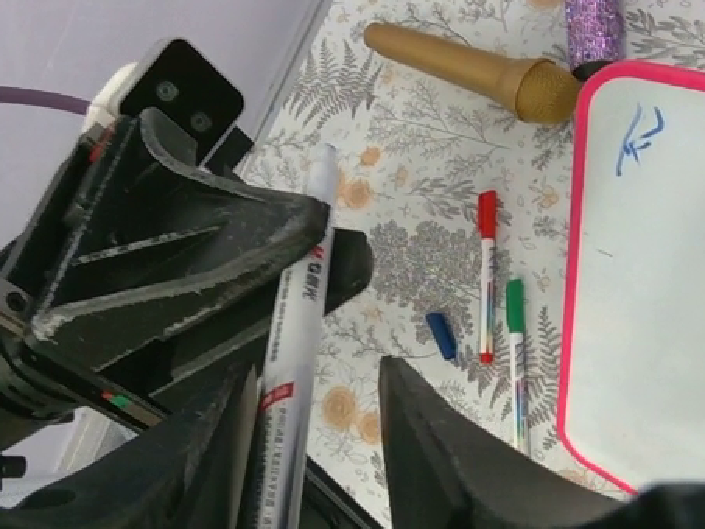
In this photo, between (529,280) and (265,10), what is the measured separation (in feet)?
1.554

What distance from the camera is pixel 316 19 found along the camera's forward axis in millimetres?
764

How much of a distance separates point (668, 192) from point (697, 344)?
0.270ft

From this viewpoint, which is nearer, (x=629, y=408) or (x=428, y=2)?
(x=629, y=408)

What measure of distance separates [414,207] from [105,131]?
0.407 m

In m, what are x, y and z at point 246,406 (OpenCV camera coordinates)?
(-0.020, 0.027, 0.124)

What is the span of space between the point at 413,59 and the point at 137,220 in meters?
0.472

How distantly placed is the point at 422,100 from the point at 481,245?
0.159 m

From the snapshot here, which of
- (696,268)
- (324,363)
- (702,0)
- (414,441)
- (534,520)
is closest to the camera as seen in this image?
(534,520)

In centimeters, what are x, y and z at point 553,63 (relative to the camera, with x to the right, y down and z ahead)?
(15.2, -15.3, 52.6)

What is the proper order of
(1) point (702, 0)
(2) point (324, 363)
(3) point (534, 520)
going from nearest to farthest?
(3) point (534, 520) → (1) point (702, 0) → (2) point (324, 363)

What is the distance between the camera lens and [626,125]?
30.5cm

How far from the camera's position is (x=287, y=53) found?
0.789 meters

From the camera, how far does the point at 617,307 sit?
361 mm

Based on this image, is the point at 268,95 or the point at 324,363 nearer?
the point at 324,363

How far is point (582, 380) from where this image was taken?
412 millimetres

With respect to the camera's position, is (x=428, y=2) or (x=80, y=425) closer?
(x=428, y=2)

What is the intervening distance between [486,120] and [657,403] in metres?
0.295

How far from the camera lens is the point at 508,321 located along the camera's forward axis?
0.523 m

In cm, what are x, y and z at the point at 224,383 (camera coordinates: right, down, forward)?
(-2.4, 2.2, 12.4)

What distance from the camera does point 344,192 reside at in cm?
66.8

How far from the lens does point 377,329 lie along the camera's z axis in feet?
1.988

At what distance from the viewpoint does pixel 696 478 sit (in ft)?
1.299
